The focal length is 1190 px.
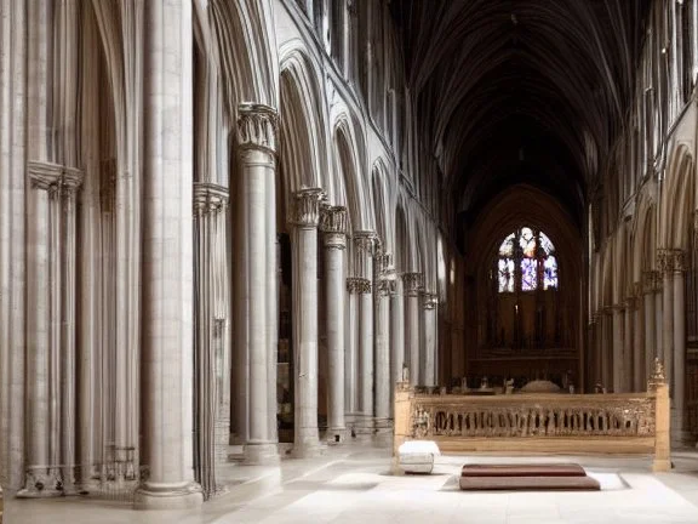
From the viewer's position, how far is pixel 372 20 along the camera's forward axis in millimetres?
31401

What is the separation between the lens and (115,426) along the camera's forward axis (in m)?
15.3

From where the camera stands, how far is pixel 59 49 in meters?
14.8

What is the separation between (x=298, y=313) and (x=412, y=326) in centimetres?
1751

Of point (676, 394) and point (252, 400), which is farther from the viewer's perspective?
point (676, 394)

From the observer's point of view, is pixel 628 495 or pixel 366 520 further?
pixel 628 495

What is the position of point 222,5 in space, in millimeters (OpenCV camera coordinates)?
(-1975, -3998, 18639)

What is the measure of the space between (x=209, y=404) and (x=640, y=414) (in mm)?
7383

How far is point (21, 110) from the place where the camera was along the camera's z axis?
565 inches

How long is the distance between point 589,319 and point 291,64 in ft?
134

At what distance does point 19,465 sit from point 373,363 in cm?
1902

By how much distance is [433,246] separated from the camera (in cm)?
4708

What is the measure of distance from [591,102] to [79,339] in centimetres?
3643

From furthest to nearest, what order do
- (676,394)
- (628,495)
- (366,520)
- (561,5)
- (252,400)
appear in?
(561,5), (676,394), (252,400), (628,495), (366,520)

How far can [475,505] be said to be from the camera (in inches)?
497

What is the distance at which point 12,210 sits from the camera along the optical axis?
14214mm

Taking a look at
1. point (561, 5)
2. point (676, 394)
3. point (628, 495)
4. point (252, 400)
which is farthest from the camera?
point (561, 5)

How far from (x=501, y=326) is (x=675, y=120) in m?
39.0

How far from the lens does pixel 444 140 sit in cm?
5145

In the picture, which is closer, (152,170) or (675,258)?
(152,170)

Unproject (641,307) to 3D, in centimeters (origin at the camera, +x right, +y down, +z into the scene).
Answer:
(924, 143, 3753)

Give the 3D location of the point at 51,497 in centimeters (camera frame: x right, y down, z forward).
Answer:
(-342, 271, 1375)

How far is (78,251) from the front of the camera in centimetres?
1519
